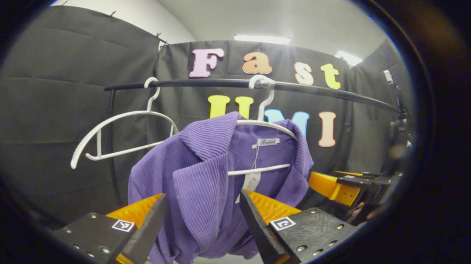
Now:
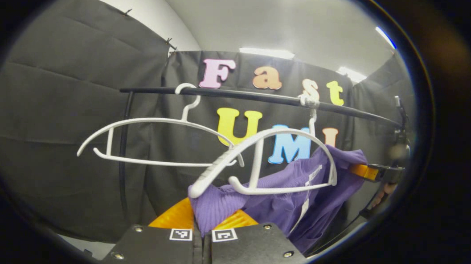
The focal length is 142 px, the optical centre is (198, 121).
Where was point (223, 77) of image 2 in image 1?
[212, 65]
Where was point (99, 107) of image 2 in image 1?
[95, 105]
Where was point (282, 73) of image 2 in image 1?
[273, 57]
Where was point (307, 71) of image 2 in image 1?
[298, 55]
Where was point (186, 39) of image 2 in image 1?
[177, 31]
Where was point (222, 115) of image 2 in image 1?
[213, 103]
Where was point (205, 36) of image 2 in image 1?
[197, 27]
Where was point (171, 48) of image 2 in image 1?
[161, 42]
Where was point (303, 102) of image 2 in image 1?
[252, 84]
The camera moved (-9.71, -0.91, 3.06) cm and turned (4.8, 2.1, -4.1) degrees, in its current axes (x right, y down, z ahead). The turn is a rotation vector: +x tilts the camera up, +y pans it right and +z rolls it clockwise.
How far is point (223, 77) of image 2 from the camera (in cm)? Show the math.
Match in image 1: (212, 65)
Lens distortion: too large to triangulate
Depth ≈ 108.5 cm
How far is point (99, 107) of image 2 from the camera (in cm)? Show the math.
Match in image 1: (95, 105)
Lens distortion: too large to triangulate
Depth ≈ 69.2 cm
